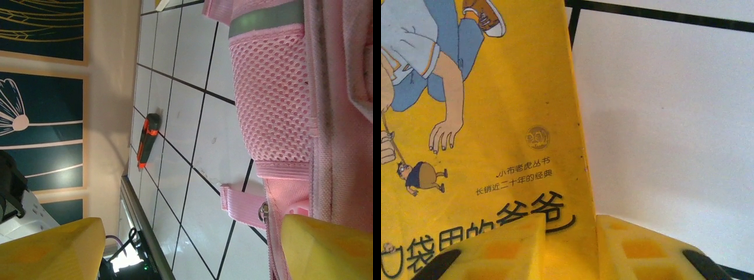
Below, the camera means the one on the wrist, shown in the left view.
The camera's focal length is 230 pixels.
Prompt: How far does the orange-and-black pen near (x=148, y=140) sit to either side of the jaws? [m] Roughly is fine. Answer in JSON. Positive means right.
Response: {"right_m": -0.07}

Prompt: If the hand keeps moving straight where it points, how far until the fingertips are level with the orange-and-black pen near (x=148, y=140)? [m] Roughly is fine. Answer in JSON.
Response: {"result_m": 0.32}

